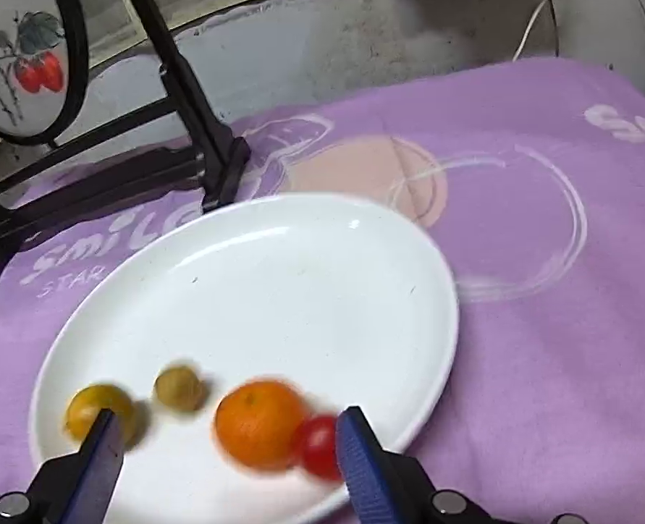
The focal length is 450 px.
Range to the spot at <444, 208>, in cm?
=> About 30.0 cm from the camera.
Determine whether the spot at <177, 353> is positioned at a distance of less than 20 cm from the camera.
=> nope
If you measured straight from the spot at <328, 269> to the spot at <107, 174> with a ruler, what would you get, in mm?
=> Roughly 293 mm.
